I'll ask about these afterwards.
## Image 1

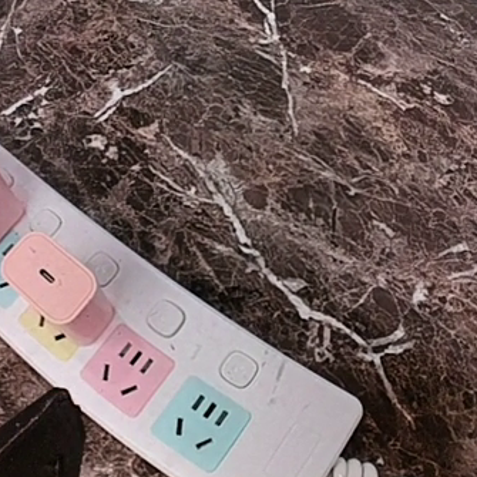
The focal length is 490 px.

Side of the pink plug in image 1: left.
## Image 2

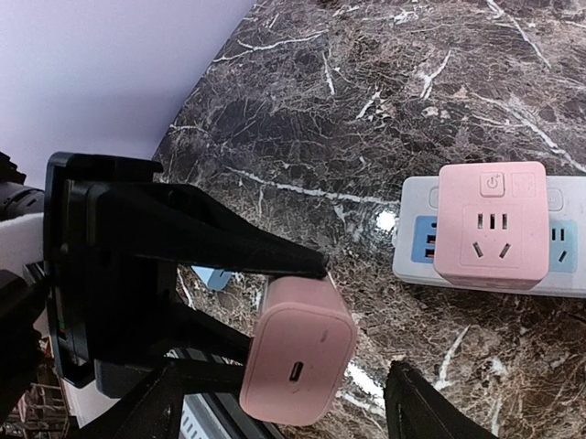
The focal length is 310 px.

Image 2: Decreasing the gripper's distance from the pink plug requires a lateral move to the right.
